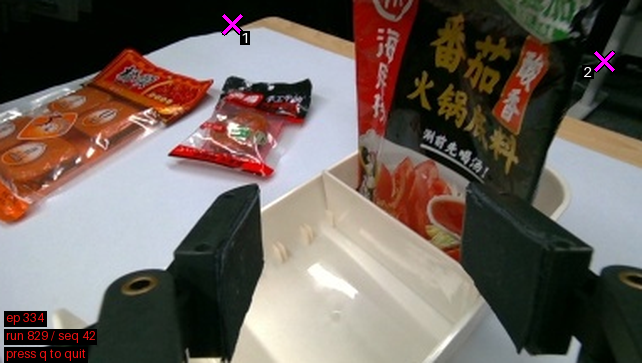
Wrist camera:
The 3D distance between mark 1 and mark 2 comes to 1416 millimetres.
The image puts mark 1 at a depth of 1395 millimetres.
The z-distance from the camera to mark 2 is 1348 millimetres.
